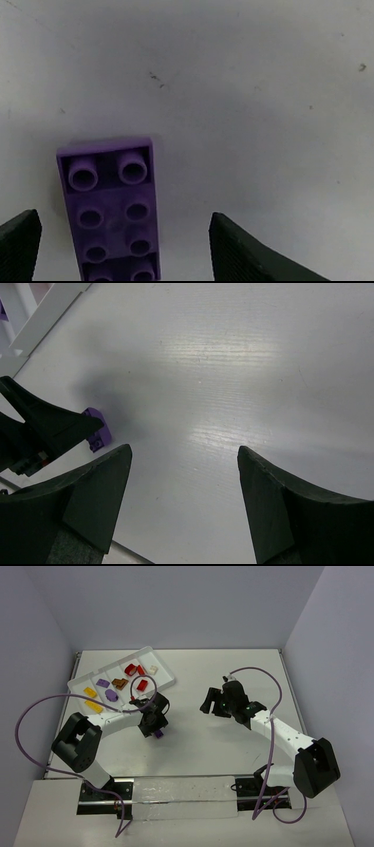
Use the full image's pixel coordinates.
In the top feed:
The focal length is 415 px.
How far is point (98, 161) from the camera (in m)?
0.140
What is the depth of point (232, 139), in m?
0.158
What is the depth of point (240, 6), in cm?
13.3
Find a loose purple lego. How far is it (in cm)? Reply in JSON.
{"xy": [115, 214], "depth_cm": 14.8}
